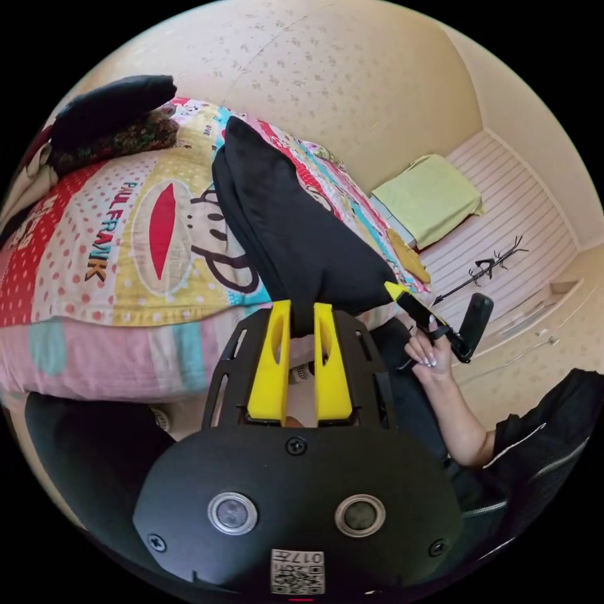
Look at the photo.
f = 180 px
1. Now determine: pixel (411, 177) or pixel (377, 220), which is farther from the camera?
pixel (411, 177)
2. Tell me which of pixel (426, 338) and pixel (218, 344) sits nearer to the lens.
pixel (218, 344)
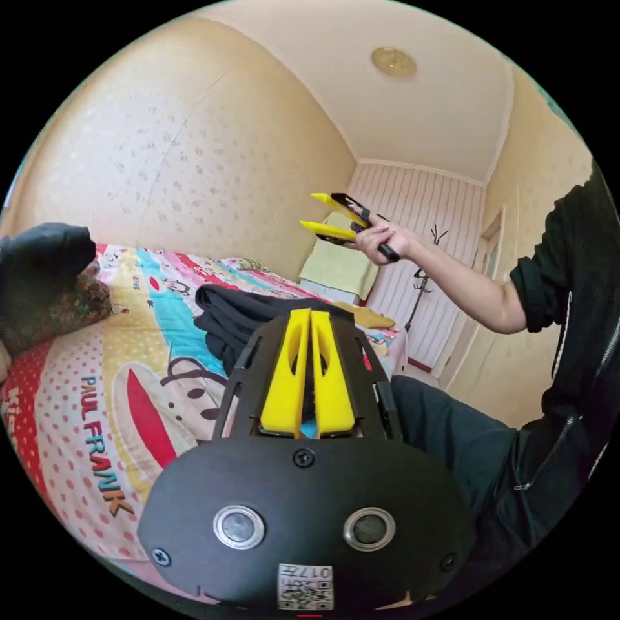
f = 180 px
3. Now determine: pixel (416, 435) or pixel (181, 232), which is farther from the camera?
pixel (181, 232)
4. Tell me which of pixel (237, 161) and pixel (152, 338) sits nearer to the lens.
pixel (152, 338)
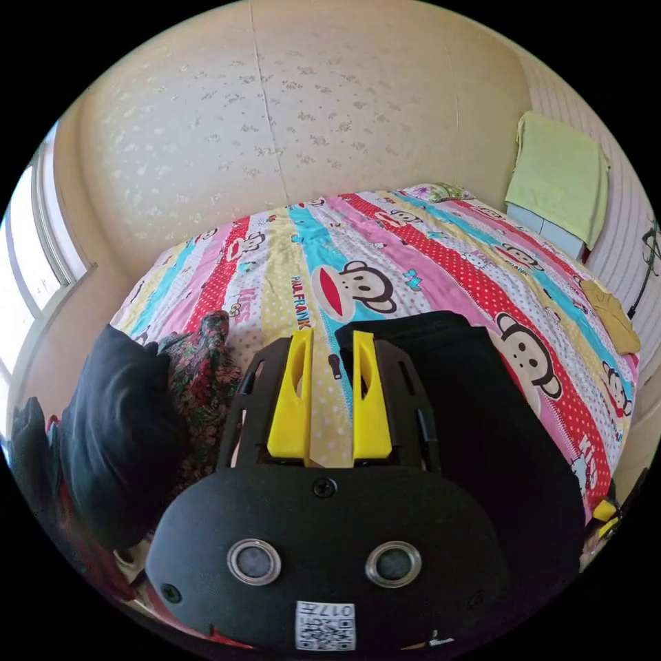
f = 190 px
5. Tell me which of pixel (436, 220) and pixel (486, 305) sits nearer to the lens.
pixel (486, 305)
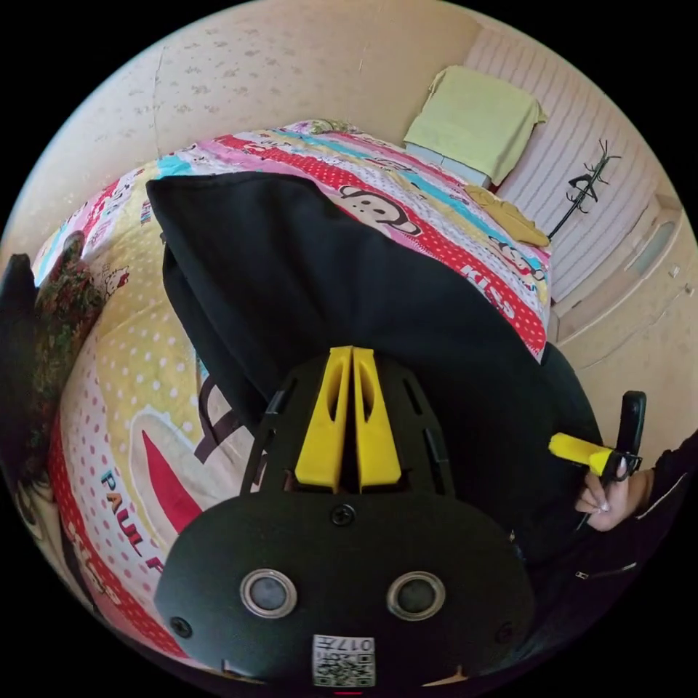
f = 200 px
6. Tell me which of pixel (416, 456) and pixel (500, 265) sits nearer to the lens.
pixel (416, 456)
